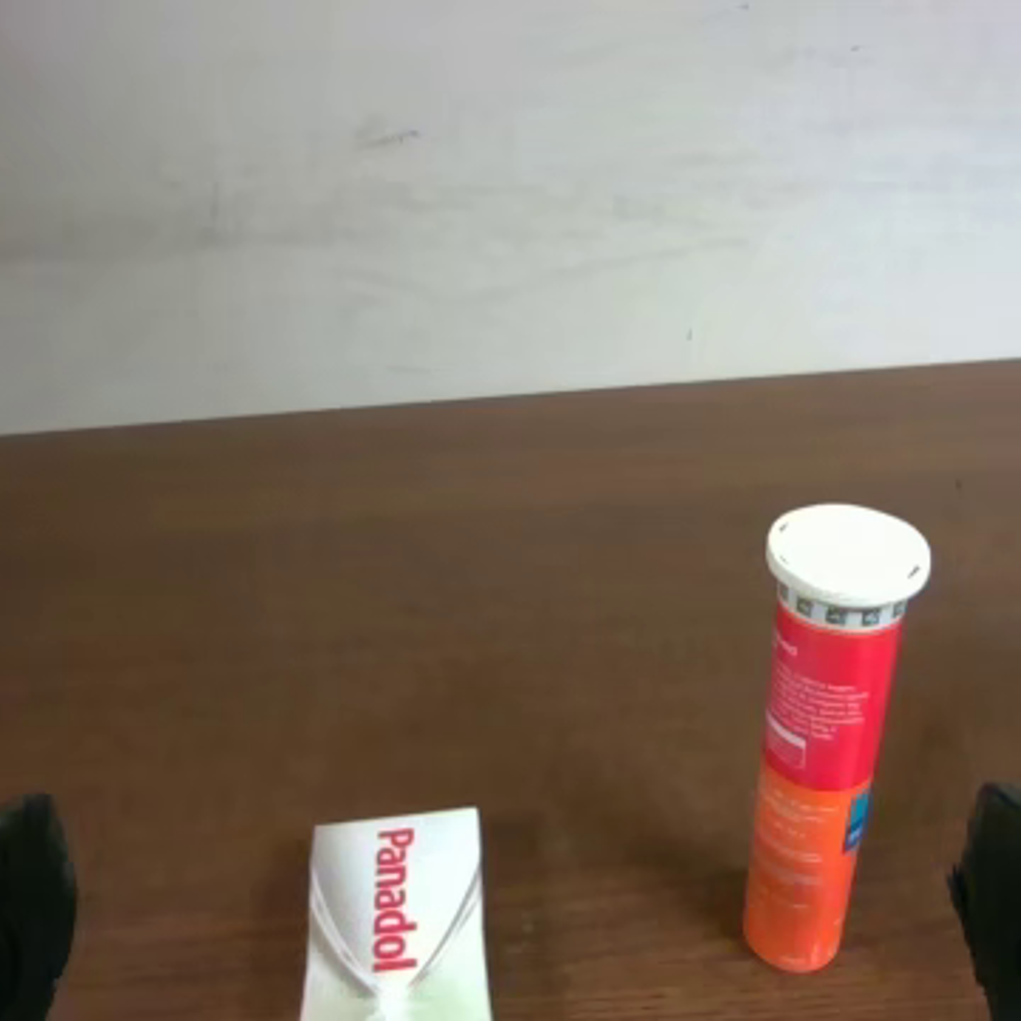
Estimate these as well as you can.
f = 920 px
**Can you estimate how wide the white cap actually is? Tell me briefly.**
Measured across, the white cap comes to 35 millimetres.

**How far away from the viewer does the white cap sit? Tell me briefly.**
The camera is separated from the white cap by 200 millimetres.

